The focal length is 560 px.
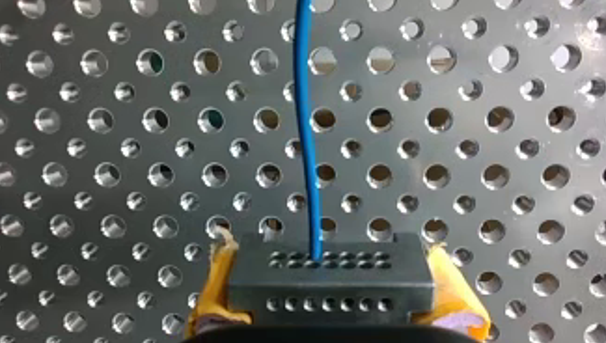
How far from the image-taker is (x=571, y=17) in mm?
181

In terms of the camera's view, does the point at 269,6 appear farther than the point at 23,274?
No

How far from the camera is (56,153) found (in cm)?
21.0

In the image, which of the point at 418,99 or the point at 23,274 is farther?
the point at 23,274

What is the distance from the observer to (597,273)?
0.20 meters

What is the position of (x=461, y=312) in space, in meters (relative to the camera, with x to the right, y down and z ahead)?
(0.032, 0.028, 0.110)

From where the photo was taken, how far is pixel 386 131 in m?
0.20

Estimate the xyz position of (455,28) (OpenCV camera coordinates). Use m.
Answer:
(0.050, -0.047, 0.186)

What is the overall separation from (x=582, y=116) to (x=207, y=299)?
0.14m

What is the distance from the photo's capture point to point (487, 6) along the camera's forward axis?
18.3cm

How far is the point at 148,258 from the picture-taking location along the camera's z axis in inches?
8.50

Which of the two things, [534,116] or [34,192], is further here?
[34,192]

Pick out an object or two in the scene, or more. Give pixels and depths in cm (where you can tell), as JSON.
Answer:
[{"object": "dark connector block", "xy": [370, 273], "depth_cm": 11.3}, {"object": "blue cable", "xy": [301, 92]}]

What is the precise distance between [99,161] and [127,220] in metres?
0.02

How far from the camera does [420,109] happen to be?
19.2cm

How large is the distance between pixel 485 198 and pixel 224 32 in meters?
0.11

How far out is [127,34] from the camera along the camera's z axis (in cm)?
20.1

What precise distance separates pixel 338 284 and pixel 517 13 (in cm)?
12.1
